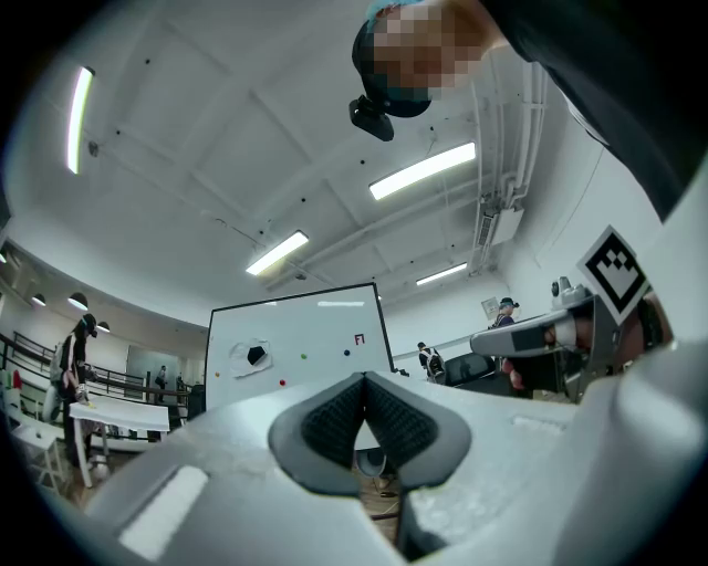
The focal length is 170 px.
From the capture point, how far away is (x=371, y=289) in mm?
1016

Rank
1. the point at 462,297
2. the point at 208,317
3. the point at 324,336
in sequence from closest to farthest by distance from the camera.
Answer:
the point at 324,336, the point at 208,317, the point at 462,297

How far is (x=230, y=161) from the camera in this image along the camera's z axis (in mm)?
1698

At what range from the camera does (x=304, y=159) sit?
77.16 inches

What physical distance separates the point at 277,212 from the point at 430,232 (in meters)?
3.01

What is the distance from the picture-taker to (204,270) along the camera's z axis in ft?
9.27

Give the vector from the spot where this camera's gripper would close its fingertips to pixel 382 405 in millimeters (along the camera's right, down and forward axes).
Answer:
(6, 15, -27)

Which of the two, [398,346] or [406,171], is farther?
[398,346]

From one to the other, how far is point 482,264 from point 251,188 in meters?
5.41

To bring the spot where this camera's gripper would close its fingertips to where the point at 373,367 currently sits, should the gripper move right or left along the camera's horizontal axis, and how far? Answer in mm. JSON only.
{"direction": "right", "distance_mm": 70}

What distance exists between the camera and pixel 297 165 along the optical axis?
2.00m

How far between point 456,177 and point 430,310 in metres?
3.45

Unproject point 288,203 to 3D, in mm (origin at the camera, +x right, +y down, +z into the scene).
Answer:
(-1163, -1367, 2498)

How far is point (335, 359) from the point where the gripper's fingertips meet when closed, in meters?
0.81

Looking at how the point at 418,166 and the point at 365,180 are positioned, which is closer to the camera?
the point at 418,166

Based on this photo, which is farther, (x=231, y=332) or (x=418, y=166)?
(x=418, y=166)

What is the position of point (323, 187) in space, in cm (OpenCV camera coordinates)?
(-53.9, -154.1, 235.7)

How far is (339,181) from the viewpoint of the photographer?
230.2 cm

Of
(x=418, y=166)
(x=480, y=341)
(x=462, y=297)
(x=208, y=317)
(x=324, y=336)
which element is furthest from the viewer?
(x=462, y=297)

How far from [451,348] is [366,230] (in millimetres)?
3733

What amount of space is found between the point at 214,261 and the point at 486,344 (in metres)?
4.43

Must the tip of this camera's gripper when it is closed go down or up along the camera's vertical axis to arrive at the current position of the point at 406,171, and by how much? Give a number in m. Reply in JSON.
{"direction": "up", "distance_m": 1.212}

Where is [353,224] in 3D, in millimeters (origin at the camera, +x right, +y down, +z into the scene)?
(-89, -1159, 3058)

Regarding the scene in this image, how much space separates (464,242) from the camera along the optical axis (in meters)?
3.59

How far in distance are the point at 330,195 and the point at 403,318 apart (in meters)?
3.79

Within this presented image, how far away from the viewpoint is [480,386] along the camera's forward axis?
2.353 feet

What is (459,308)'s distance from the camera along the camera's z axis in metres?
4.26
